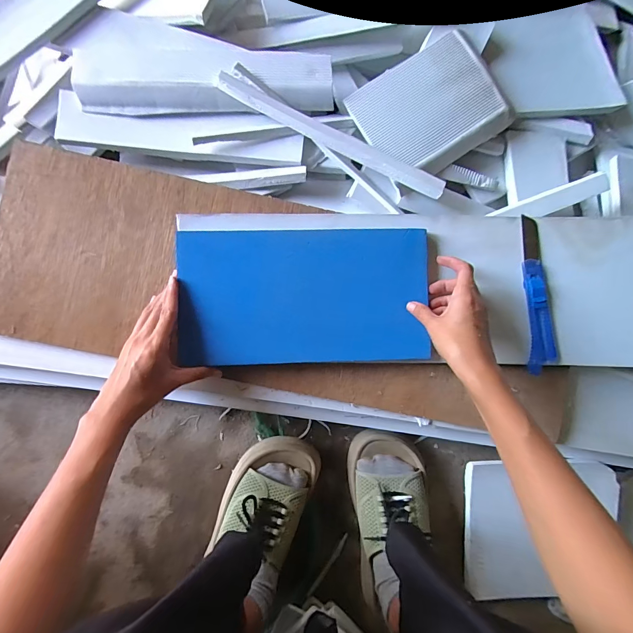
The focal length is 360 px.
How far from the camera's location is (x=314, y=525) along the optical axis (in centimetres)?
49.7

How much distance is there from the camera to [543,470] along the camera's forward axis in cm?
28.6

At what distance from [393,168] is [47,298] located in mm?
429

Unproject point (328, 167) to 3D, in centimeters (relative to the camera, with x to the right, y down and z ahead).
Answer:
(1.4, -18.4, 44.8)

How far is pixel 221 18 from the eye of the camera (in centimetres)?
43.9

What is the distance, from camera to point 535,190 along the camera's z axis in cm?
46.1

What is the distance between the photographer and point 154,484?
1.610ft

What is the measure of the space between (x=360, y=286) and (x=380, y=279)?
0.024 meters

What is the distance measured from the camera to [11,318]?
0.415 metres

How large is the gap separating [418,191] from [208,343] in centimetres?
30.1

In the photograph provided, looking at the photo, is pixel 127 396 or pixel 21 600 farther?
pixel 127 396

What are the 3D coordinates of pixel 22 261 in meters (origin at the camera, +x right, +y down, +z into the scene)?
(-0.338, -0.063, 0.418)

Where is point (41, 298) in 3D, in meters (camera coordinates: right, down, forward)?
(-0.317, -0.021, 0.418)

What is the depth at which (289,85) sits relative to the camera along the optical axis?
427 millimetres

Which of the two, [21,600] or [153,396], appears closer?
[21,600]

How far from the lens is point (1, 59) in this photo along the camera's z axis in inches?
16.27

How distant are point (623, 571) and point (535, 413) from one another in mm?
220

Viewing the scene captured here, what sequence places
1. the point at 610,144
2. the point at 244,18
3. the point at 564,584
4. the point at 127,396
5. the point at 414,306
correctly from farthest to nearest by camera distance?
the point at 610,144, the point at 244,18, the point at 414,306, the point at 127,396, the point at 564,584

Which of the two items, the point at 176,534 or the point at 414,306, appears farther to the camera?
the point at 176,534

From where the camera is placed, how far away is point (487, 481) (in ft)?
1.524

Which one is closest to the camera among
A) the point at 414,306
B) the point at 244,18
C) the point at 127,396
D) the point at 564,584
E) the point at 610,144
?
the point at 564,584

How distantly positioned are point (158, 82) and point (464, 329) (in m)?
0.429

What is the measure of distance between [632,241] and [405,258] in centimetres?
52.0
